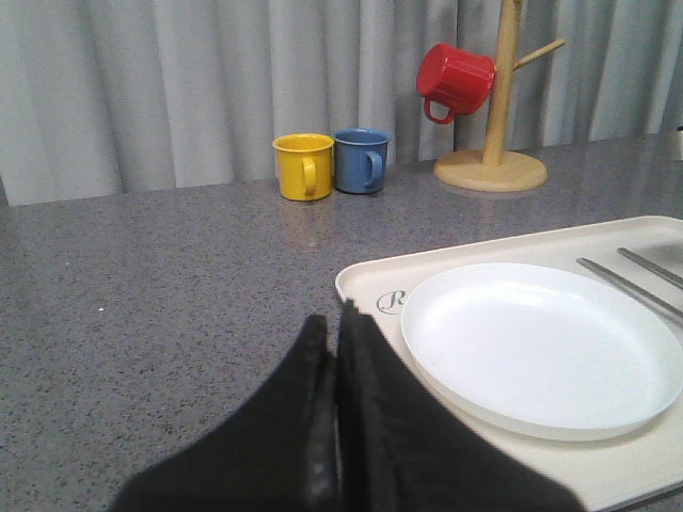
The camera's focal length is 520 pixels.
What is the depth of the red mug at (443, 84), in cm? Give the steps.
Physical size: about 8.9 cm
Opposite edges: (417, 76), (486, 97)
Size in the image = sqrt((486 - 417)^2 + (97 - 76)^2) = 72 px
Depth = focal length * physical size / size in the image = 520 * 8.9 / 72 = 64.3 cm
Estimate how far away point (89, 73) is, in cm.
60.6
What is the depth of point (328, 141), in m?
0.650
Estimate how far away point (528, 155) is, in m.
0.802
